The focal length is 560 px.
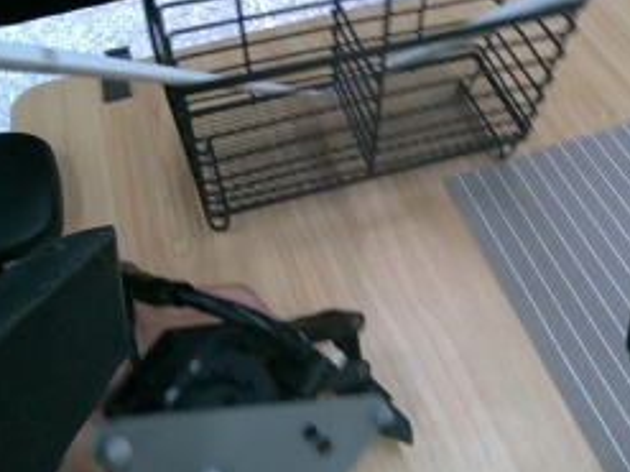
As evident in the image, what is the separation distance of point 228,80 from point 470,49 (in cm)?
24.6

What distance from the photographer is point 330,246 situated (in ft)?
1.11

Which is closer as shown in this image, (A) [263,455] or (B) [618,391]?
(A) [263,455]

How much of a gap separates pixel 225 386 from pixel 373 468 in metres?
0.14

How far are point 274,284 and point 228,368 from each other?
15.7 centimetres

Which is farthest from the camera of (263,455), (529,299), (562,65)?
(562,65)

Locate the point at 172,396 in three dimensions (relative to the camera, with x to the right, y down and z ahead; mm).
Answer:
(-43, 49, 172)

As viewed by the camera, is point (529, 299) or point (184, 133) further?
point (529, 299)

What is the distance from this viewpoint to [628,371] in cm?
29.2

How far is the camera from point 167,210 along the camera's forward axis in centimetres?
35.5

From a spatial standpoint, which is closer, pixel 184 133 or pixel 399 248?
pixel 184 133

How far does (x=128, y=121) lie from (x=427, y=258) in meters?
0.23

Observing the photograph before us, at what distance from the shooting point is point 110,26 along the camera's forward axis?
4.586ft

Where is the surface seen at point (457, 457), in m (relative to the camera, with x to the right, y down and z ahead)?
(0.070, 0.109, 0.275)

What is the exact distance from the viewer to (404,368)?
298 millimetres

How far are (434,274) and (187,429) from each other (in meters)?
0.20

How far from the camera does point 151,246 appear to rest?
0.34m

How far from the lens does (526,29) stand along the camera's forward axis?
1.420ft

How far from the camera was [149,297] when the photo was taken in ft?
0.63

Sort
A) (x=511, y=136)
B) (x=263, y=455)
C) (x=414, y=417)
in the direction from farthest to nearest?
(x=511, y=136), (x=414, y=417), (x=263, y=455)

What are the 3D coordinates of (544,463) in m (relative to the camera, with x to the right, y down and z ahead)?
(0.112, 0.111, 0.272)

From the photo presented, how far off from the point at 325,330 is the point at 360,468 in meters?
0.08

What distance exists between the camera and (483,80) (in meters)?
0.40
